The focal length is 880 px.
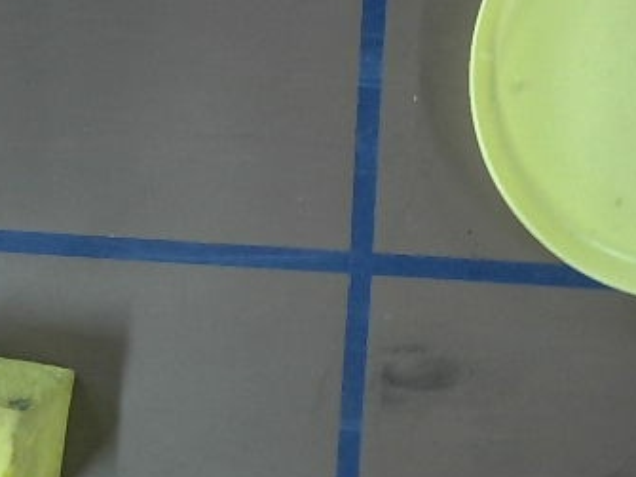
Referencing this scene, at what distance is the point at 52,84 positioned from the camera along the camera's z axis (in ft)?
1.226

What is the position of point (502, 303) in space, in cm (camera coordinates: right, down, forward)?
(7.9, 2.8, 37.9)

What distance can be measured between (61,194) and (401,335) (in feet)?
0.523

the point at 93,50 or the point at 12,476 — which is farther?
the point at 93,50

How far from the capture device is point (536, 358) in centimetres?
38.2

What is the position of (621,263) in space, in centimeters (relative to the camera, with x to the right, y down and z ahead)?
(12.6, 1.0, 36.4)

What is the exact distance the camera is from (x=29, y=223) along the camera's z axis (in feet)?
1.258

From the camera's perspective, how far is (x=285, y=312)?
15.12 inches

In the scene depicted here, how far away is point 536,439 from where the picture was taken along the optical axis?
1.271 ft

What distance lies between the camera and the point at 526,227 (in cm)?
35.7

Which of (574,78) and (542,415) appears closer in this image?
(574,78)

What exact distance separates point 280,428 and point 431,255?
0.102 metres

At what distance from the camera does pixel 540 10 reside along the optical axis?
35.5cm

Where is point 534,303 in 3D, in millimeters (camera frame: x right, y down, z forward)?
(93, 28, 378)

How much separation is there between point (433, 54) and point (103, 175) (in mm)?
150

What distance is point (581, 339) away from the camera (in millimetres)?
380

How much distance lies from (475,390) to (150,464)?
0.485 feet

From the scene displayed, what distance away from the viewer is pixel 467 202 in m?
0.373

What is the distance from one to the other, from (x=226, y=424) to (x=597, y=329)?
166 mm

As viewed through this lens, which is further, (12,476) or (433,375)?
(433,375)

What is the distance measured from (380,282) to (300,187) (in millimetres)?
53
